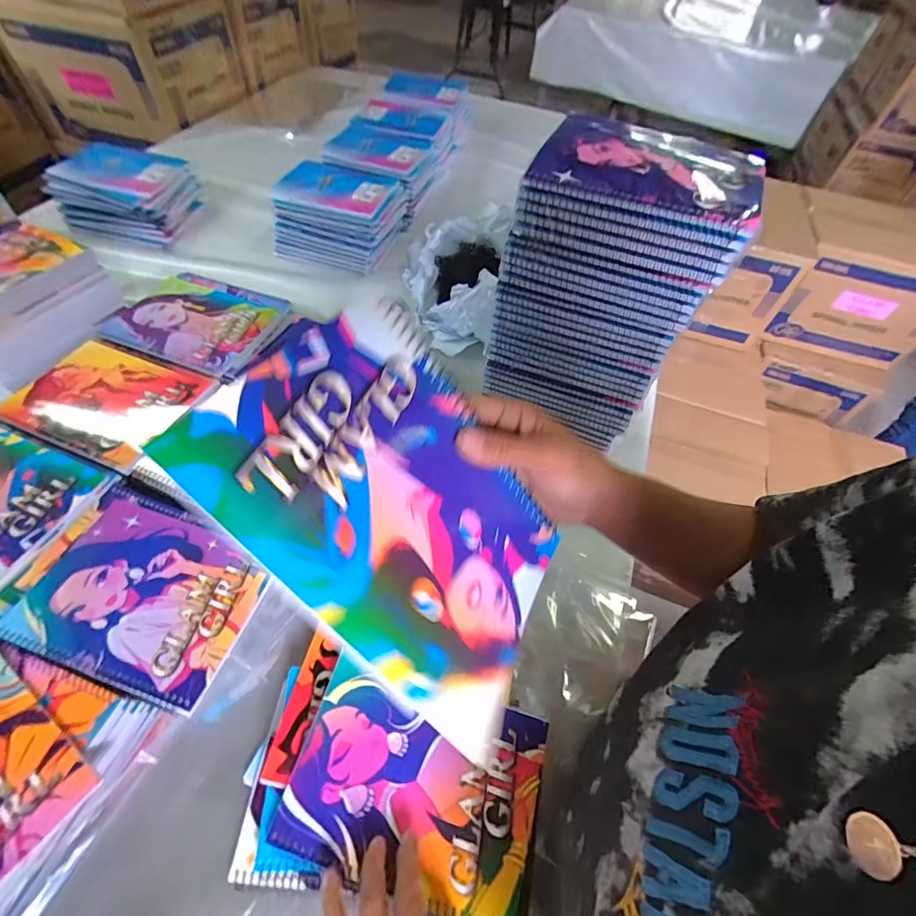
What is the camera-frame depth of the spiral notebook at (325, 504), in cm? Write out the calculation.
Opposite edges: (164, 430), (490, 756)
Real span across the view ≈ 23.1 cm
Span in the image = sqrt((490 - 164)^2 + (756 - 430)^2) = 461 px
Focal length ≈ 450 px
Depth = focal length * real span / span in the image = 450 * 23.1 / 461 = 22.5 cm
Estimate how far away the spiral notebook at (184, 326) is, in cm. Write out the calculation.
Opposite edges: (100, 336), (292, 313)
Real span across the view ≈ 28.0 cm
Span in the image = sqrt((292 - 100)^2 + (336 - 313)^2) = 193 px
Depth = focal length * real span / span in the image = 450 * 28.0 / 193 = 65.3 cm
